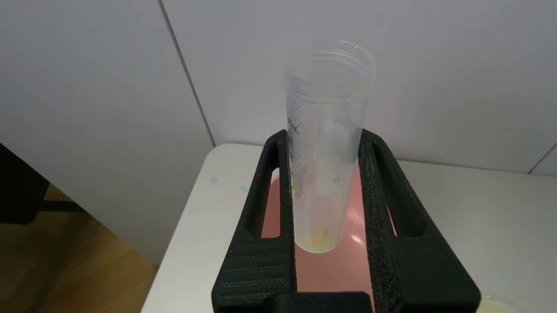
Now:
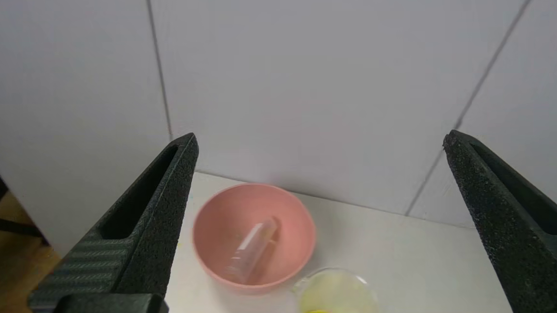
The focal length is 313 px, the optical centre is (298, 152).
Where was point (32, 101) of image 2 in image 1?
[24, 81]
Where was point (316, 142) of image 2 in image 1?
[404, 89]
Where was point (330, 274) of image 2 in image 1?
hidden
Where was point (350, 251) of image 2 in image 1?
[459, 235]
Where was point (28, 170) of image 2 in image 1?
[54, 159]
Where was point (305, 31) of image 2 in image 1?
out of view
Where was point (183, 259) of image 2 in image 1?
hidden
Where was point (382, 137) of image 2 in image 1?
[515, 69]
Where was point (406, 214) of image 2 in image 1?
[530, 172]
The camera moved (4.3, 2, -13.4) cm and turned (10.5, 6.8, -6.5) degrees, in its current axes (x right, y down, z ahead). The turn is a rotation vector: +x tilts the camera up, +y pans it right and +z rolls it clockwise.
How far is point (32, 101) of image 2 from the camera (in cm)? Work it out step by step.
Match in image 1: (24, 81)
Lens distortion: small
With the camera's turn undone = (24, 81) rotated by (-10.5, -6.8, 6.5) degrees = (-30, 100)
Shift in x = -30 − 32 = -62 px
Pixels from centre = -30 − 298 = -328 px
Depth = (focal length × move right − pixels from centre × move ahead) / shift = (313 × 4.3 − (-328) × (-13.4)) / (-62) = (1345.9 − 4395.2) / (-62) = -3049.3 / (-62) = 49.2 cm
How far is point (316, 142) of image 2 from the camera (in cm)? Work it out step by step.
Match in image 1: (404, 89)
Lens distortion: small
With the camera's turn undone = (404, 89) rotated by (-10.5, -6.8, 6.5) degrees = (366, 158)
Shift in x = 366 − 316 = 50 px
Pixels from centre = 366 − 298 = 68 px
Depth = (focal length × move right − pixels from centre × move ahead) / shift = (313 × 4.3 − 68 × (-13.4)) / 50 = (1345.9 − (-911.2)) / 50 = 2257.1 / 50 = 45.1 cm
